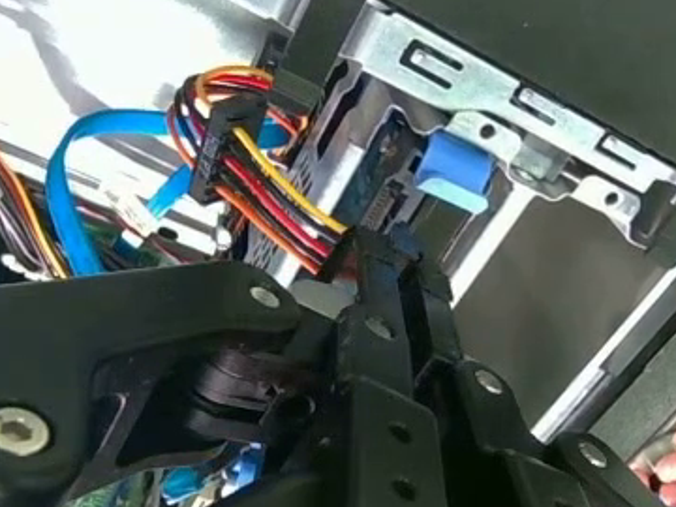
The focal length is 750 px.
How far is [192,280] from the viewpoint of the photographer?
105 mm

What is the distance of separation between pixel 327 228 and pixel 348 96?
59mm

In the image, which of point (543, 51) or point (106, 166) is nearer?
point (543, 51)

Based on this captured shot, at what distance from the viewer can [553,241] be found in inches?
10.47

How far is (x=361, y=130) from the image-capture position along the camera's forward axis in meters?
0.183

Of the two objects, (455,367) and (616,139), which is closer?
(455,367)

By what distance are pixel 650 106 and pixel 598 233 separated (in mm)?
94

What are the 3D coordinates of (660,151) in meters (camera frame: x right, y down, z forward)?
(0.066, -0.021, 0.155)

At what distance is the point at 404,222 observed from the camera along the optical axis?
0.180 m

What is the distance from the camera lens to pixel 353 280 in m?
0.140

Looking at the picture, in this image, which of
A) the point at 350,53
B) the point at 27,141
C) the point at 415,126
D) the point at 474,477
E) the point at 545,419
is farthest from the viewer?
the point at 27,141

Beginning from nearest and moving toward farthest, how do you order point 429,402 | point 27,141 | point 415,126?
point 429,402
point 415,126
point 27,141

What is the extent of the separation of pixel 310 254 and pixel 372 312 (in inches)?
1.92

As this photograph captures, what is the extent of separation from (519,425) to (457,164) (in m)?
0.070

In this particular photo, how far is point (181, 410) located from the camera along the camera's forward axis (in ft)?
0.360

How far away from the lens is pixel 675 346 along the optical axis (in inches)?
7.12

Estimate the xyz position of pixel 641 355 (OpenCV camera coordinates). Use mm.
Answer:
(76, 26, 185)

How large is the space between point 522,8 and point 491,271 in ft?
0.571

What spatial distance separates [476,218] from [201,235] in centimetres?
18.4

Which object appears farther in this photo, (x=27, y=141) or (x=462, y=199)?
(x=27, y=141)

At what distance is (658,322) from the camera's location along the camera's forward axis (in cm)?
18.2

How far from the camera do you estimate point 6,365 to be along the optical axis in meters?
0.075

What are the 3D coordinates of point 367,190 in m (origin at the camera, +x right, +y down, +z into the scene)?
(0.007, -0.015, 0.182)
